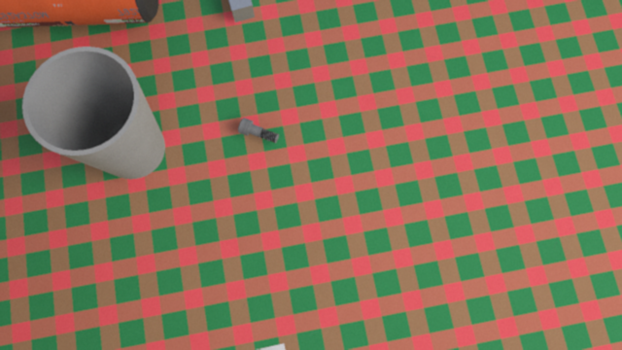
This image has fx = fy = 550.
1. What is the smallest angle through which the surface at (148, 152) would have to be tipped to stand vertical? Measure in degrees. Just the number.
6
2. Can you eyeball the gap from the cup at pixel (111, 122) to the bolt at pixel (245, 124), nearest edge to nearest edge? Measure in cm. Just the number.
6
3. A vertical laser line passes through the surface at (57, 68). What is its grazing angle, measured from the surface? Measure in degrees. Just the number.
6
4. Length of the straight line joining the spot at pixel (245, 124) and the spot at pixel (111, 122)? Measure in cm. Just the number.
10
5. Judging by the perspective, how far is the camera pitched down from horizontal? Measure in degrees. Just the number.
76
